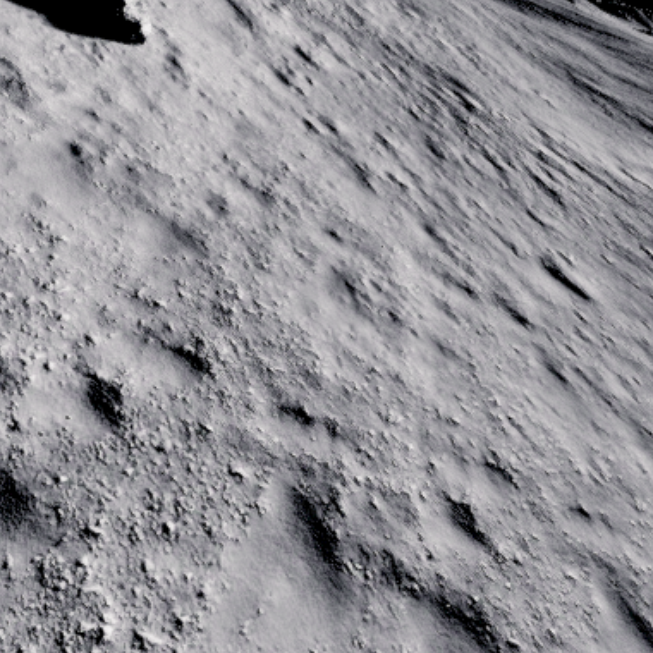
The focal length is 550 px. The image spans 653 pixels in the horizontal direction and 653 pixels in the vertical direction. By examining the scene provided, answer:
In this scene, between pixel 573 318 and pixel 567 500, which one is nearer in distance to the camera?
pixel 567 500

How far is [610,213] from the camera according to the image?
60.0 ft

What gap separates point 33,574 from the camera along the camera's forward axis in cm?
443

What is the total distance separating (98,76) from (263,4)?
397 inches

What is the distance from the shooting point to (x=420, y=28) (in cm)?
2876

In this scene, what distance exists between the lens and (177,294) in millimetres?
7036

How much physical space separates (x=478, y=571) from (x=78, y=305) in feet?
17.1

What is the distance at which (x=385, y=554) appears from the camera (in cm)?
569

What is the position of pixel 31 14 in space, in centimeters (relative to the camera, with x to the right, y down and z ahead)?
(-504, -545, 1010)

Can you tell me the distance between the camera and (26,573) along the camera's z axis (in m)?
4.42

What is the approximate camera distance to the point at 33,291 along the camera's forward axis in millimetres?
6159

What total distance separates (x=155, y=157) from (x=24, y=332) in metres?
4.10

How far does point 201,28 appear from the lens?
13.6 meters

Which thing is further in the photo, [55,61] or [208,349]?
[55,61]

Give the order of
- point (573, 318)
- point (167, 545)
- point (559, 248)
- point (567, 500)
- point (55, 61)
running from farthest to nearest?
point (559, 248) → point (573, 318) → point (55, 61) → point (567, 500) → point (167, 545)

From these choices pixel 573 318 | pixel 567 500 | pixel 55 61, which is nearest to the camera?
pixel 567 500

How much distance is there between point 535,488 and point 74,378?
570cm

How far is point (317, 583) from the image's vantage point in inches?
205

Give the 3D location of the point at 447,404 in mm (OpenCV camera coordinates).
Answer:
(1760, 1105, 7742)

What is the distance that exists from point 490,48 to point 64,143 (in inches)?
1307

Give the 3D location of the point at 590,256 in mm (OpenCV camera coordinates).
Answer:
(7384, -1958, 14474)

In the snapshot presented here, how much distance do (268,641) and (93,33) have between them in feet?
35.3

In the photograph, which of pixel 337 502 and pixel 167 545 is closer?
pixel 167 545
